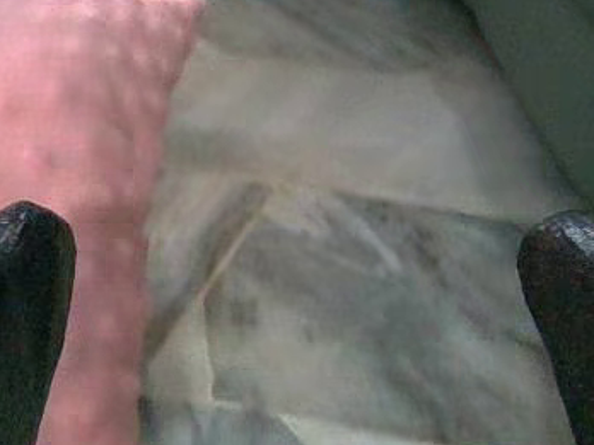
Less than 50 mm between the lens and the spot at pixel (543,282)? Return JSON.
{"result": false}

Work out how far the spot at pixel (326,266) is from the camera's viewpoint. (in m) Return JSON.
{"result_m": 0.722}

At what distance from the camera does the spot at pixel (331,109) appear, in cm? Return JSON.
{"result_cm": 93.6}

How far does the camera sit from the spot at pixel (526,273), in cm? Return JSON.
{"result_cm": 10.5}

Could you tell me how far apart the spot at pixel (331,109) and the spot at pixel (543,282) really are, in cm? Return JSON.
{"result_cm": 85.1}

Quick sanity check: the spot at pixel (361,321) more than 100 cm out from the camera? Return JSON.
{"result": false}

